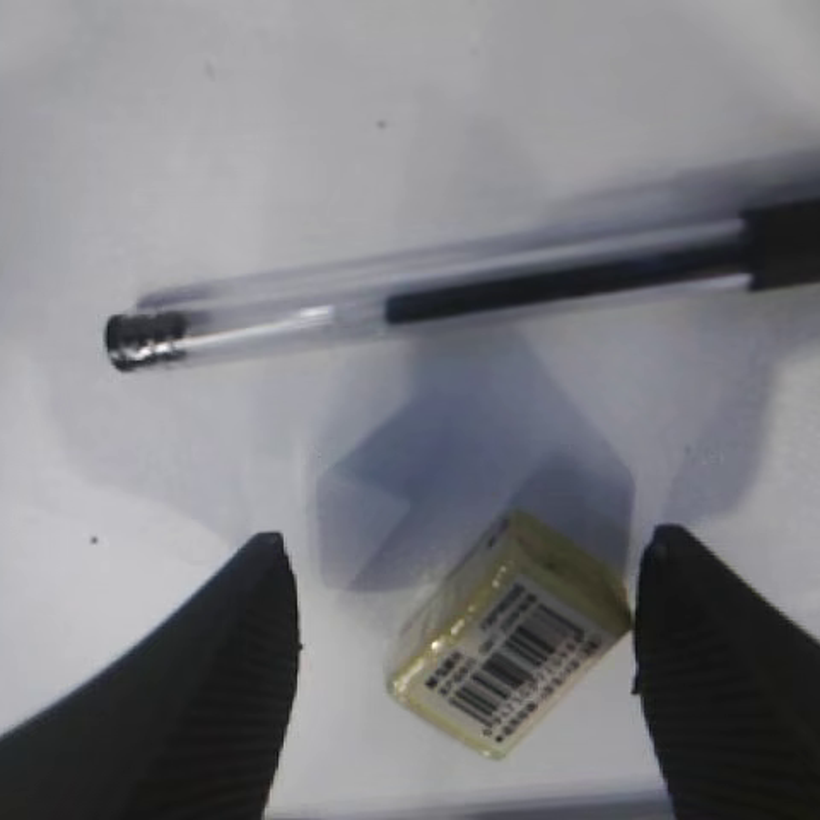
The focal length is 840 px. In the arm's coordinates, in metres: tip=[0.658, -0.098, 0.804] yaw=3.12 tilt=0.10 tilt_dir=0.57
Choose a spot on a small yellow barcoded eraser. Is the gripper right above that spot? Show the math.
Small yellow barcoded eraser: pixel (511, 656)
Going straight down, the gripper lands at: (459, 552)
Offset right in the image ≈ 0.008 m
Offset up in the image ≈ -0.012 m
Image right, in the arm's axes = (cos(yaw), sin(yaw)) = (cos(3.12), sin(3.12)) = (-1.000, 0.022)
Image up, in the arm's axes = (-sin(yaw), cos(yaw)) = (-0.022, -1.000)
Move = offset right × image right + offset up × image up = 0.008 × (-1.000, 0.022) + (-0.012) × (-0.022, -1.000) = (-0.008, 0.012) m
Goal = tip + move = (0.658, -0.098) + (-0.008, 0.012) = (0.650, -0.086) m
Length of the move = √((-0.008)² + 0.012²) = 0.014 m
Lined up (within 0.02 m)? 0.014 < 0.02, so yes
